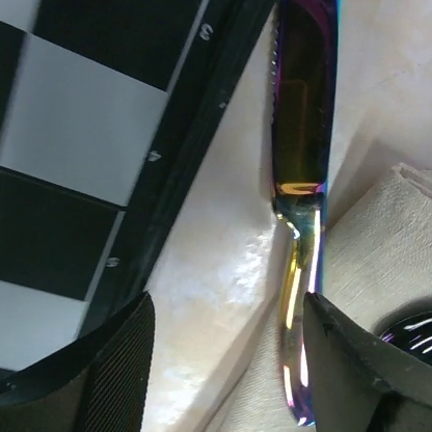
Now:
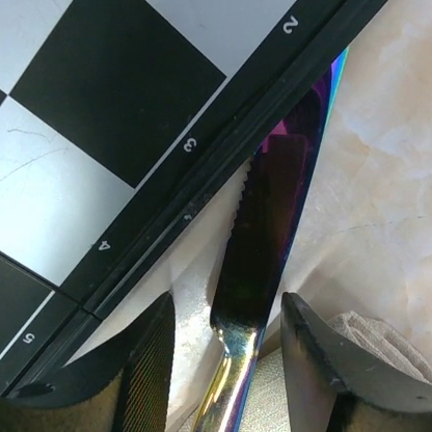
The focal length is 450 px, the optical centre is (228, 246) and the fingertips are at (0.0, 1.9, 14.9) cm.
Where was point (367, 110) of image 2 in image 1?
out of view
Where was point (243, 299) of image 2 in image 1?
[295, 179]
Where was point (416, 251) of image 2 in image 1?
out of view
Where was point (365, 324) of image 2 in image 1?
[417, 173]
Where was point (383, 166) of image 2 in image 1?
[398, 6]
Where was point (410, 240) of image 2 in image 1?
out of view
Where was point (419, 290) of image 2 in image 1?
out of view
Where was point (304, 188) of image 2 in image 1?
[334, 53]
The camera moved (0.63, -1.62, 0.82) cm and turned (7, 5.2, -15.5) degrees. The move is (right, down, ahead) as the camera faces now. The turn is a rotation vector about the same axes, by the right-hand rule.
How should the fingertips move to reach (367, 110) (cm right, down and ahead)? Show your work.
Match in image 1: out of view, so can't triangulate
Depth by eye ~ 13.2 cm
Right of the camera = (x - centre x) * depth / focal length = (367 - 228) * 13.2 / 450 = 4.1 cm
Down from the camera = (y - centre y) * depth / focal length = (110 - 246) * 13.2 / 450 = -4.0 cm
Offset = (right, down, depth) - fingertips = (4.1, -4.0, 13.2) - (0.0, 1.9, 14.9) = (4.1, -5.9, -1.7) cm
Between the fingers? no
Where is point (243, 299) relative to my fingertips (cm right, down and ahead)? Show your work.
Match in image 1: (295, 179)
Lens distortion: small
Corrected for the turn = (295, 179) rotated by (-7, -5.2, 15.5) degrees = (262, 249)
Shift in y = 249 - 299 = -50 px
Pixels from centre = 249 - 246 = 3 px
Depth = (focal length * move down - pixels from centre * move ahead) / shift = (450 * (-1.62) - 3 * 0.82) / (-50) = (-729 - 2.46) / (-50) = -731.46 / (-50) = 14.6 cm
Right of the camera = (x - centre x) * depth / focal length = (243 - 228) * 14.6 / 450 = 0.5 cm
Down from the camera = (y - centre y) * depth / focal length = (299 - 246) * 14.6 / 450 = 1.7 cm
Offset = (right, down, depth) - fingertips = (0.5, 1.7, 14.6) - (0.0, 1.9, 14.9) = (0.5, -0.2, -0.3) cm
Between the fingers? yes
